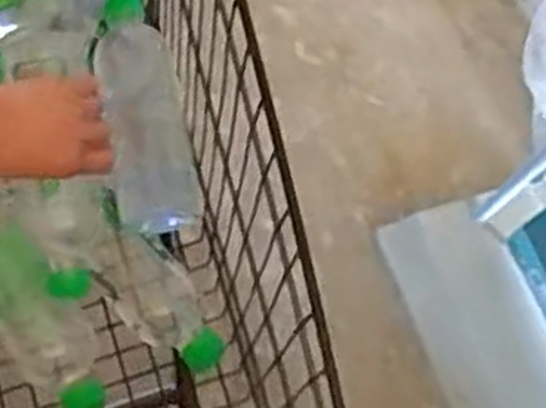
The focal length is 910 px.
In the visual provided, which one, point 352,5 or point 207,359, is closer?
point 207,359

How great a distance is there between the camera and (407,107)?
1344mm

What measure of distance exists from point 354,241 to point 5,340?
0.629m

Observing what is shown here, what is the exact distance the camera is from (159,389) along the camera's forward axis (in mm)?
732

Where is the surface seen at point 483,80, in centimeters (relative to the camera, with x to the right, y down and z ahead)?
(30.3, -18.2, 137.3)

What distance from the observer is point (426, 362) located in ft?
3.980

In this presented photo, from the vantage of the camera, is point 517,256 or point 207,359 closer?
point 207,359

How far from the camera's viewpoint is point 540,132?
1310 millimetres

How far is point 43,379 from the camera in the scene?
71.4cm

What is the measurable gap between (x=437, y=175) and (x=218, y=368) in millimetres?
650

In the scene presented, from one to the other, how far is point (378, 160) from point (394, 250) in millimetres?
131

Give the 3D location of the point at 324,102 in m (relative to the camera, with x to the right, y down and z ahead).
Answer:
(0.072, -0.143, 1.301)

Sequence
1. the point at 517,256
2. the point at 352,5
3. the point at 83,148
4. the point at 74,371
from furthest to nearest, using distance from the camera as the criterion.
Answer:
the point at 352,5
the point at 517,256
the point at 74,371
the point at 83,148

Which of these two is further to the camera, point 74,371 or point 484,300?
point 484,300

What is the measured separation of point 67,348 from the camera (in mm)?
698

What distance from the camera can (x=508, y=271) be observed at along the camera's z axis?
3.959 ft

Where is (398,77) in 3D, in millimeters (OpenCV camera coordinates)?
(181, -186, 1356)

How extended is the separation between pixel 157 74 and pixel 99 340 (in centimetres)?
21.9

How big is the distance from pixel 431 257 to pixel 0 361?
0.662 metres

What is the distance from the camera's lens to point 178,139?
73.0 cm

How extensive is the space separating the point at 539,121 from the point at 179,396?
0.775m

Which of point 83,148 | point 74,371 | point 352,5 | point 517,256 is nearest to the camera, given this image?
point 83,148

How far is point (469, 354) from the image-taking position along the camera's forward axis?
47.16 inches
